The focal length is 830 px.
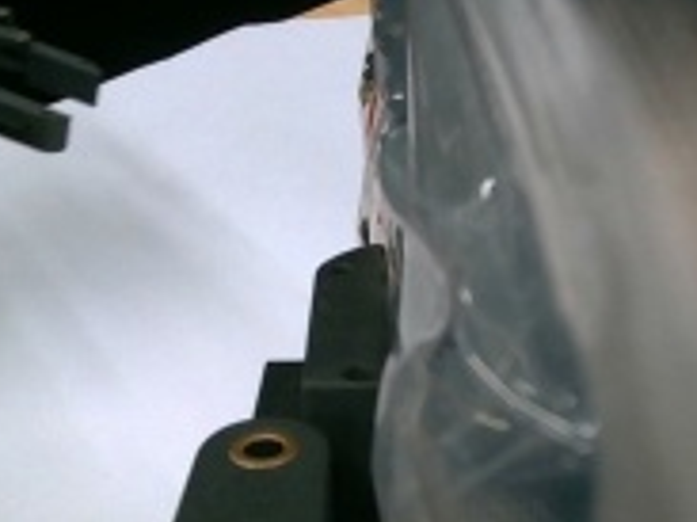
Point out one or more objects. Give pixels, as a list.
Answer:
- bag [637,272]

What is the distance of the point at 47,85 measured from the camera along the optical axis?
457 mm

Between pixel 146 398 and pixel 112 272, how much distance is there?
0.11 meters

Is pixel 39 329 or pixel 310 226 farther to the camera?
pixel 310 226

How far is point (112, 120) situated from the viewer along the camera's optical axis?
0.66 metres

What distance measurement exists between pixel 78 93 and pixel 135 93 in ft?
0.76

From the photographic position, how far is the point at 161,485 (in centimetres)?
41.7

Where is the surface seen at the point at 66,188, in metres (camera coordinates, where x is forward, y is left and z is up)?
(0.601, 0.201, 0.052)

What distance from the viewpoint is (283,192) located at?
578 millimetres

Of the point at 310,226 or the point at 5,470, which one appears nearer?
the point at 5,470

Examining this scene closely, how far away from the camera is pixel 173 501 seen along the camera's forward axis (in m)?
0.41

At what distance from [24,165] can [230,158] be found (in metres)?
0.15

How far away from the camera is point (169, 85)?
2.264 feet

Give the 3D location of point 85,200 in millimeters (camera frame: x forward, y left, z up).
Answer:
(589, 184, 43)

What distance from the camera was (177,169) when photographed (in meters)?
0.61

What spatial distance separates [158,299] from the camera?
51.1cm

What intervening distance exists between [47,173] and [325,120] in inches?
8.23

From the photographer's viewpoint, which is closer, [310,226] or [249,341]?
[249,341]
